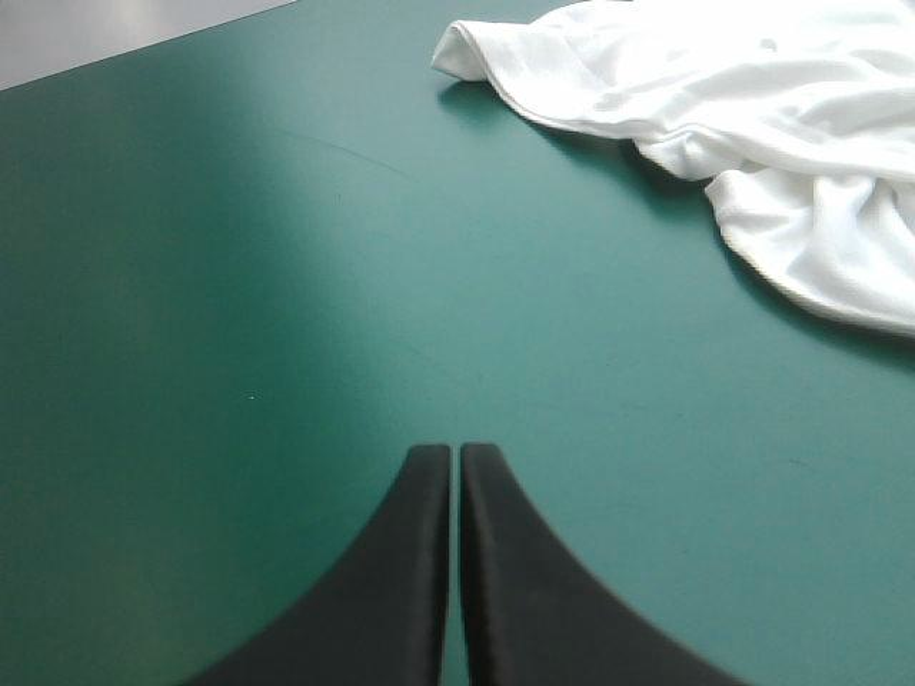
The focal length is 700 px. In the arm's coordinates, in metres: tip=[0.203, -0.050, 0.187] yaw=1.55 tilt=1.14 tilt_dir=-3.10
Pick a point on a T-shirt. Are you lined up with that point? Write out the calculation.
T-shirt: at (744, 113)
Spot straight below the gripper: below the image
Error right in the image ≈ 0.128 m
Error up in the image ≈ 0.238 m
Image right, in the arm's axes = (cos(yaw), sin(yaw)) = (cos(1.55), sin(1.55)) = (0.021, 1.000)
Image up, in the arm's axes = (-sin(yaw), cos(yaw)) = (-1.000, 0.021)
Move = error right × image right + error up × image up = 0.128 × (0.021, 1.000) + 0.238 × (-1.000, 0.021) = (-0.235, 0.133) m
New position = tip + move = (0.203, -0.050) + (-0.235, 0.133) = (-0.032, 0.083) m
Distance to move = √((-0.235)² + 0.133²) = 0.270 m
Lined up (within 0.02 m)? 0.270 ≥ 0.02, so no
